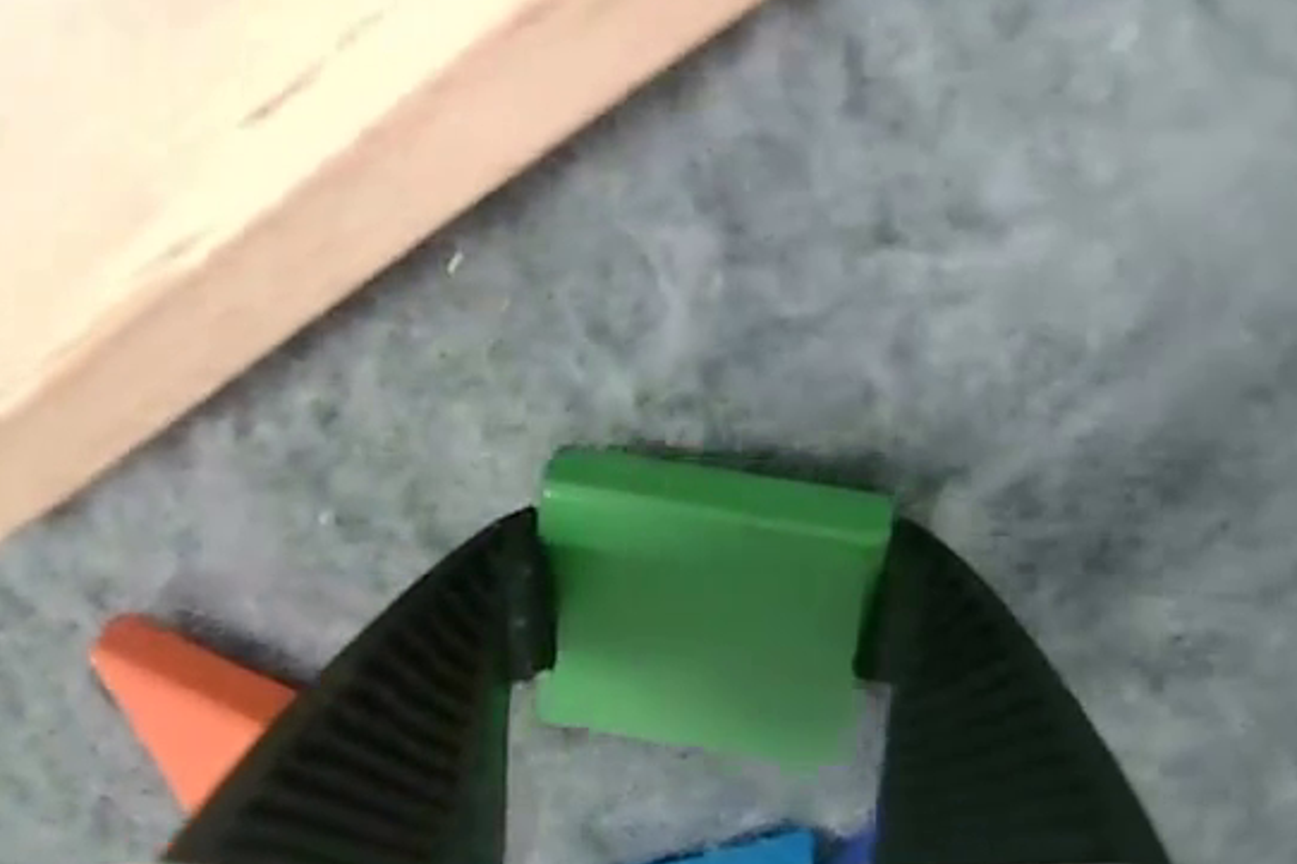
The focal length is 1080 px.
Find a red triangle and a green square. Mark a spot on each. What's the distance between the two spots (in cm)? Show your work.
Red triangle: at (195, 707), depth: about 13.2 cm
Green square: at (711, 587), depth: about 11.4 cm
Gap in the image plane: about 6.6 cm
Depth gap = 13.2 - 11.4 = 1.8 cm
Total distance = sqrt(gap in the image plane^2 + depth gap^2) = sqrt(6.6^2 + 1.8^2) = 6.8 cm
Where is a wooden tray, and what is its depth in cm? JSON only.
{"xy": [233, 72], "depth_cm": 9.9}
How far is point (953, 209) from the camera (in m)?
0.102
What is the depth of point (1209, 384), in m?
0.110
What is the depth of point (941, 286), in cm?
10.6
